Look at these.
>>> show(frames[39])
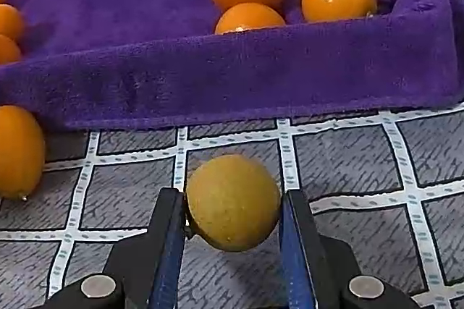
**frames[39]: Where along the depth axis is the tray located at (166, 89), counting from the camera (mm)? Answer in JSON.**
{"result_mm": 178}

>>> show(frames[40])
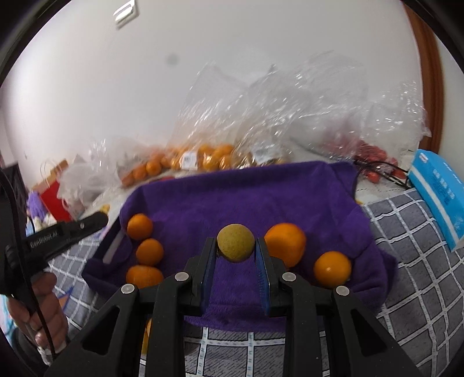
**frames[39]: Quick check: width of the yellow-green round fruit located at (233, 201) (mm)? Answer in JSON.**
{"result_mm": 24}

